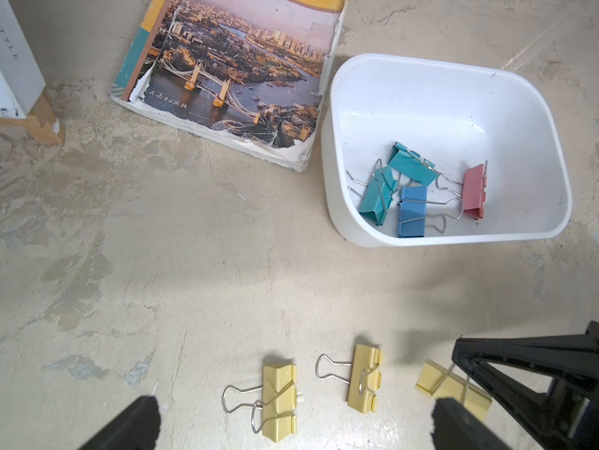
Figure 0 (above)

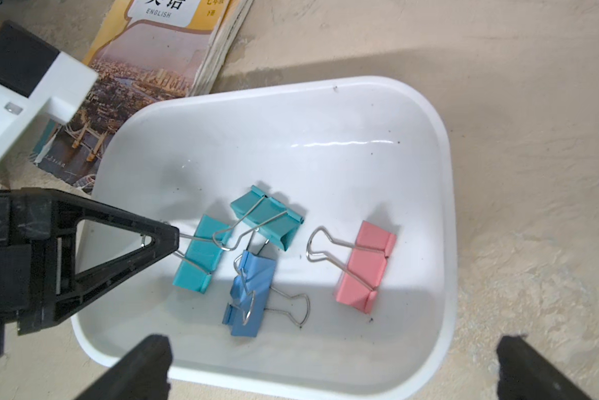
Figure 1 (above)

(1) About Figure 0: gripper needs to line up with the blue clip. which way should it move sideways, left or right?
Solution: right
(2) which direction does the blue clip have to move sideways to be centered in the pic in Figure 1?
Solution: right
